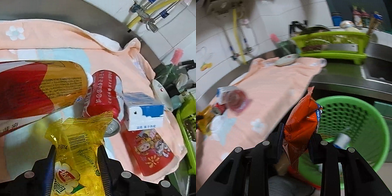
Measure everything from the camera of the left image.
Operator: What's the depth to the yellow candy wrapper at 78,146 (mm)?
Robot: 111 millimetres.
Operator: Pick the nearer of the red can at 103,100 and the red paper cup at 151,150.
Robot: It's the red can.
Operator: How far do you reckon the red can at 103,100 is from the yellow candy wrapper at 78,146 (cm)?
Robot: It's about 8.7 centimetres.
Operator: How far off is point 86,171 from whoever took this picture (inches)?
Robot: Around 4.0 inches.
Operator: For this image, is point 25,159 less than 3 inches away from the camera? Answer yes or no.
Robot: no
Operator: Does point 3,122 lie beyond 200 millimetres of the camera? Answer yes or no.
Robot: no
